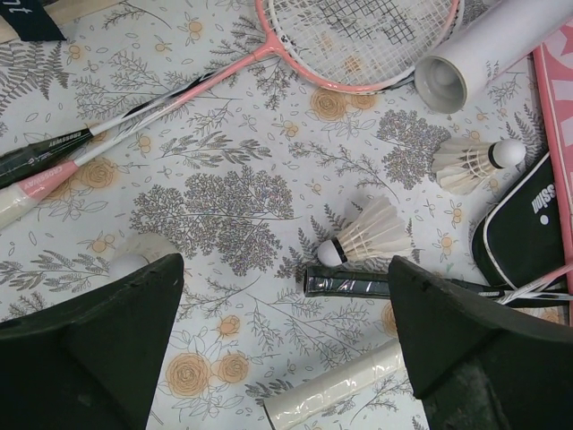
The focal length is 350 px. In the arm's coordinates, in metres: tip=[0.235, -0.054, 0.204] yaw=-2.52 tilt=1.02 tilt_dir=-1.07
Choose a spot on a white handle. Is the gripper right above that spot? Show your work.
White handle: at (331, 394)
Where the gripper would land: (247, 265)
Gap right in the picture ≈ 0.070 m
Gap up in the picture ≈ -0.108 m
Picture right, in the arm's axes = (cos(yaw), sin(yaw)) = (cos(-2.52), sin(-2.52)) = (-0.813, -0.582)
Picture up, in the arm's axes = (-sin(yaw), cos(yaw)) = (0.582, -0.813)
Move = gap right * picture right + gap up * picture up = 0.070 * (-0.813, -0.582) + (-0.108) * (0.582, -0.813) = (-0.120, 0.047) m
Target = tip + move = (0.235, -0.054) + (-0.120, 0.047) = (0.115, -0.007) m
Distance to move = sqrt((-0.120)^2 + 0.047^2) = 0.129 m
Lined up (within 0.02 m)? 0.129 >= 0.02, so no
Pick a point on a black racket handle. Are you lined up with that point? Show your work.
Black racket handle: at (358, 283)
Where the gripper would land: (247, 265)
Gap right in the picture ≈ 0.102 m
Gap up in the picture ≈ -0.015 m
Picture right, in the arm's axes = (cos(yaw), sin(yaw)) = (cos(-2.52), sin(-2.52)) = (-0.813, -0.582)
Picture up, in the arm's axes = (-sin(yaw), cos(yaw)) = (0.582, -0.813)
Move = gap right * picture right + gap up * picture up = 0.102 * (-0.813, -0.582) + (-0.015) * (0.582, -0.813) = (-0.092, -0.047) m
Target = tip + move = (0.235, -0.054) + (-0.092, -0.047) = (0.143, -0.101) m
Distance to move = sqrt((-0.092)^2 + (-0.047)^2) = 0.103 m
Lined up (within 0.02 m)? 0.103 >= 0.02, so no
